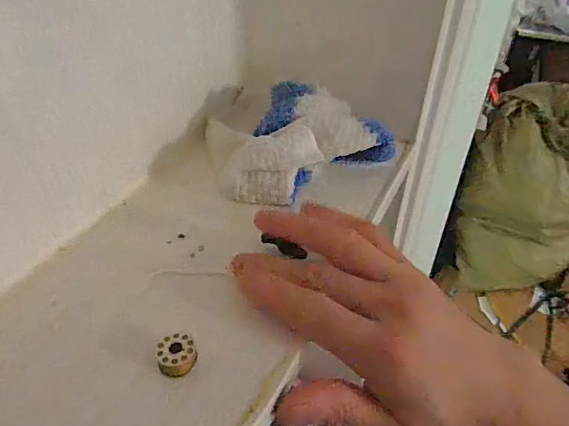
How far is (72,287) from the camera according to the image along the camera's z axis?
10.74 inches

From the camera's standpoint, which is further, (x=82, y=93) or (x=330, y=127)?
(x=330, y=127)

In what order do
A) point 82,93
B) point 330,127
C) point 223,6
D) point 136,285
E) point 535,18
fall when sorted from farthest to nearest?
point 535,18 → point 223,6 → point 330,127 → point 82,93 → point 136,285

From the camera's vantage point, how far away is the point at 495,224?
5.707 feet

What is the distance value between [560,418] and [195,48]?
0.357 metres

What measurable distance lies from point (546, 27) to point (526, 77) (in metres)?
0.308

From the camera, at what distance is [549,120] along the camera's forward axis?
1495mm

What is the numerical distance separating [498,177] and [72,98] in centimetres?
159.6

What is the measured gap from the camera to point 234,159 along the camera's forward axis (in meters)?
0.328

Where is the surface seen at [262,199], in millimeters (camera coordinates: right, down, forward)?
(-16, -10, 328)

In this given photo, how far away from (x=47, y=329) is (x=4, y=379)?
0.106ft

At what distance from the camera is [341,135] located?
34.5cm

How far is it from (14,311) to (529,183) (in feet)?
5.416

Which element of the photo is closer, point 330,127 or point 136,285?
point 136,285

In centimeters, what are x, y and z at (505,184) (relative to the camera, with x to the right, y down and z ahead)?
(75.8, -9.9, 161.3)

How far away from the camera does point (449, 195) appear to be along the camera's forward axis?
59.84 inches

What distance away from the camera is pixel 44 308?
26.0 centimetres

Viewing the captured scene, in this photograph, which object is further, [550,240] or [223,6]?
[550,240]

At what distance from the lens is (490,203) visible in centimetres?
170.9

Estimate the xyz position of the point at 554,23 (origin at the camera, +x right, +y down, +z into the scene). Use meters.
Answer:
(1.220, -0.861, 2.137)

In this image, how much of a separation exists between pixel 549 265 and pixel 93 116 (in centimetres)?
175.6

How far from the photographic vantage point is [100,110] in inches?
12.51

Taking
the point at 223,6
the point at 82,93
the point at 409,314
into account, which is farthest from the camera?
the point at 223,6
